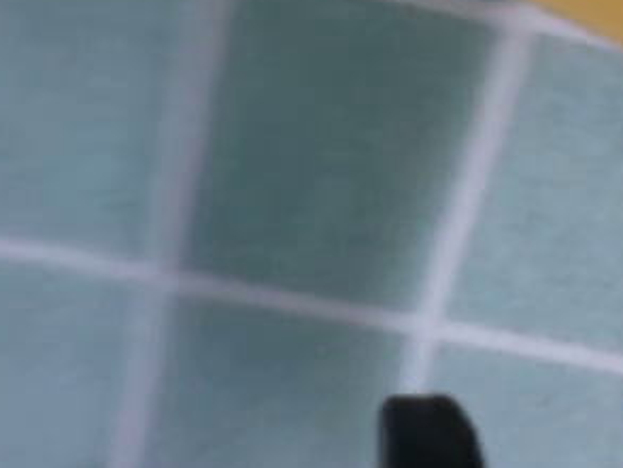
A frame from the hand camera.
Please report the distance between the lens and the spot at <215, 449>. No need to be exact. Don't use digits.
twenty-one centimetres

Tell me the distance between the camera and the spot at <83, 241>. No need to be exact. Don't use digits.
nineteen centimetres

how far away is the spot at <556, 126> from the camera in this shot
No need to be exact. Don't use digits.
eighteen centimetres

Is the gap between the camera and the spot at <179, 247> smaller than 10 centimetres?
nope

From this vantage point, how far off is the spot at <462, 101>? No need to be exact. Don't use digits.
eighteen centimetres

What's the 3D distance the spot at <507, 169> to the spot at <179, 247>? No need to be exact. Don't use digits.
five centimetres

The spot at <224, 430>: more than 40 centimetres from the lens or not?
nope

